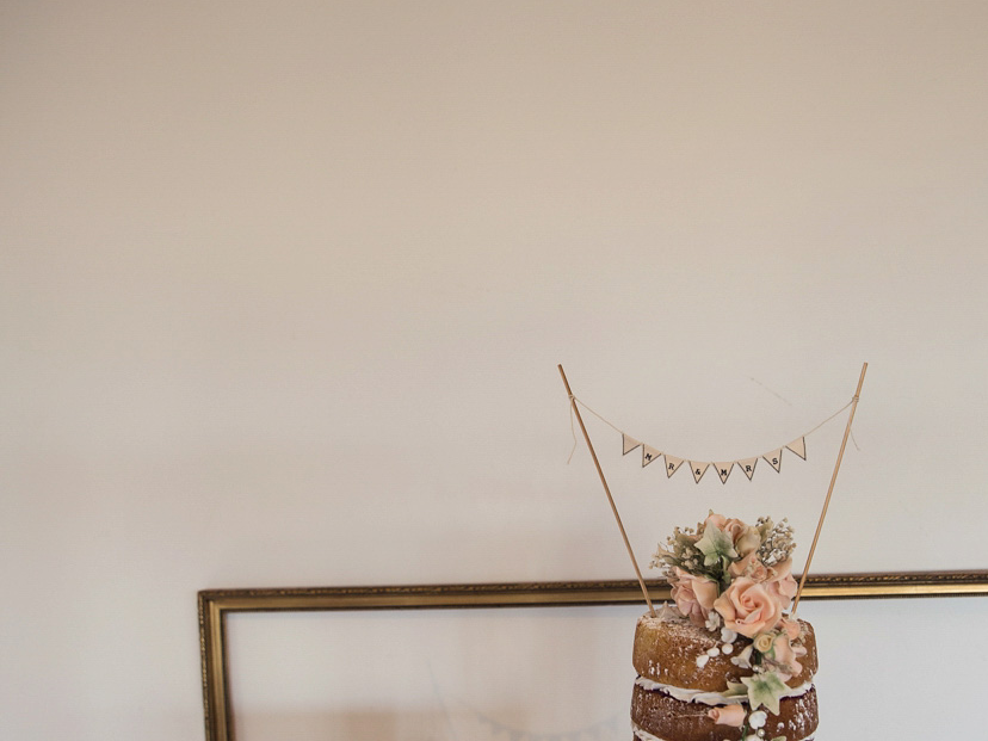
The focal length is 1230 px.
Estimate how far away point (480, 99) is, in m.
1.311
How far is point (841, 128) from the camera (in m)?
1.283
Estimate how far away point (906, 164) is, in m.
1.280
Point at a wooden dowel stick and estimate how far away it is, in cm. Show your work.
Position in the image: (605, 485)
Edge pixels: (560, 364), (653, 615)
Size in pixels = √((653 − 560)² + (615 − 364)²) = 268 px
True size ≈ 25.4 cm
Distance from the camera = focal length × true size ÷ size in pixels = 1230 × 25.4 ÷ 268 = 116.6 cm
